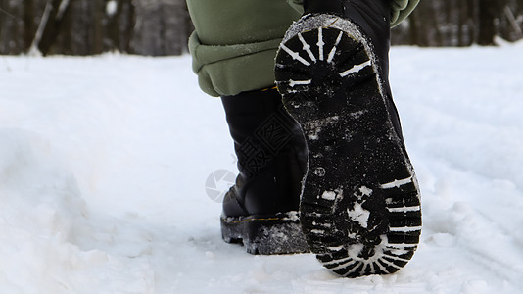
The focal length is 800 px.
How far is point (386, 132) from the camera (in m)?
0.771
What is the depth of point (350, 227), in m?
0.779
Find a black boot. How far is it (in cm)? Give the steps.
Position in the image: (264, 175)
Opposite edges: (261, 91), (268, 252)
Size in the image = √((268 − 261)² + (252 − 91)²) = 161 px
Actual size ≈ 19.0 cm
Distance from the camera = focal length × actual size / size in the image = 800 × 19.0 / 161 = 94.4 cm
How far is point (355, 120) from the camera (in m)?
0.772
